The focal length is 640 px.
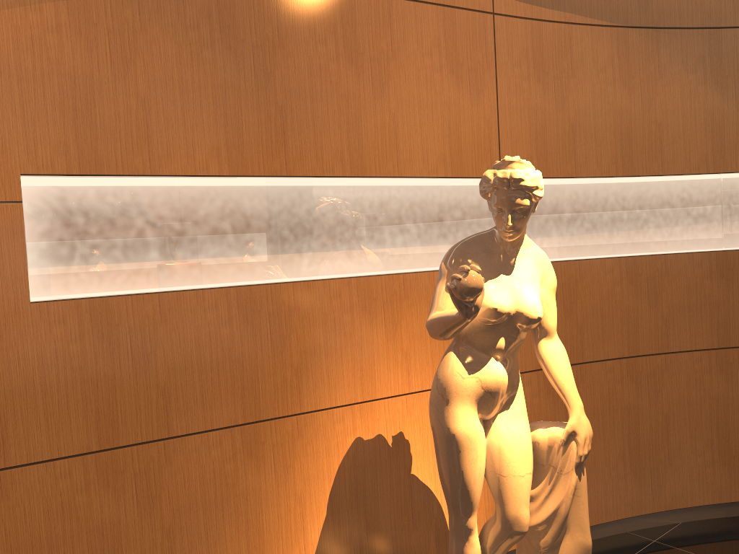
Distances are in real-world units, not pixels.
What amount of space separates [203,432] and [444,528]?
120 centimetres

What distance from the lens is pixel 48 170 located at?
6.73ft

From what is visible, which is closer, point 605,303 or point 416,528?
point 416,528

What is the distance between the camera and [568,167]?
10.2 ft

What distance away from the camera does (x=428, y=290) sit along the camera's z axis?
2765mm

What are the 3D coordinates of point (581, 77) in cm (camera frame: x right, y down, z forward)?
(104, -98, 313)

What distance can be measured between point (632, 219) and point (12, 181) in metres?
2.75

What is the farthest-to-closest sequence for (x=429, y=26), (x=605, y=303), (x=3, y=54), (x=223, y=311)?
(x=605, y=303) > (x=429, y=26) > (x=223, y=311) > (x=3, y=54)

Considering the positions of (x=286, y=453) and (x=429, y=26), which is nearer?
(x=286, y=453)

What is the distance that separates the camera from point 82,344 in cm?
211

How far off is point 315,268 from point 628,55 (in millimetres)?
1989

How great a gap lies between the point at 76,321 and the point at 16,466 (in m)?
0.49

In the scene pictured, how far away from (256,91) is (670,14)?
2.23m

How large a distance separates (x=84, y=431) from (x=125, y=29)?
135 centimetres

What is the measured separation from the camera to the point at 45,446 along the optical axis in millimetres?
2060

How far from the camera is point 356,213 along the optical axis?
260cm

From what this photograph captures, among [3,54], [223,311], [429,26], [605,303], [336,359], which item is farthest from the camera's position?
[605,303]

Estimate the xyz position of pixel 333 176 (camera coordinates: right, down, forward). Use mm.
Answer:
(-142, -400, 2545)

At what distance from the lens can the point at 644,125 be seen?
3.25 m

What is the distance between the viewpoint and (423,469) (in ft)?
9.08

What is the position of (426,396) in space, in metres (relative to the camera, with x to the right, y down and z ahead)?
(0.25, 0.52, 2.77)

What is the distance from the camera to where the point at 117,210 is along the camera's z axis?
216 centimetres

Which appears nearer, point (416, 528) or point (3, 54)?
point (3, 54)
